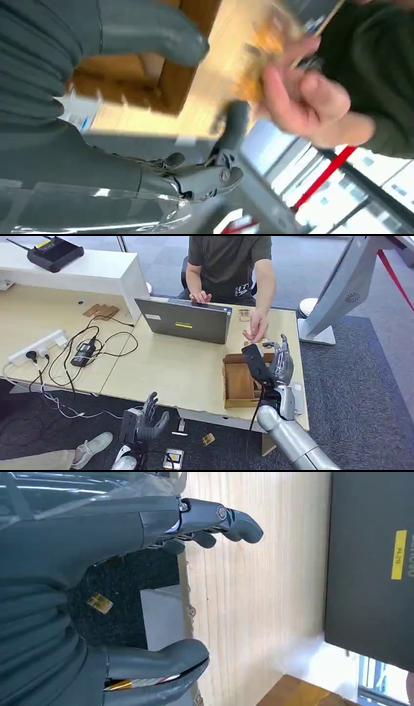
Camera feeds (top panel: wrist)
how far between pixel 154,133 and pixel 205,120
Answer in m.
0.129 meters
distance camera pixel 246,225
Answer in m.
1.066 meters
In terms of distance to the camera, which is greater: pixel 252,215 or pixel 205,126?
pixel 252,215
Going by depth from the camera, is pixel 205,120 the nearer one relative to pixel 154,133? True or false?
false
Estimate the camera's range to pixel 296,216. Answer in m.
1.210 meters
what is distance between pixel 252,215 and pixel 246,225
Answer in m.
0.066 meters
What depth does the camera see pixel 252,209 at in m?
1.111 meters
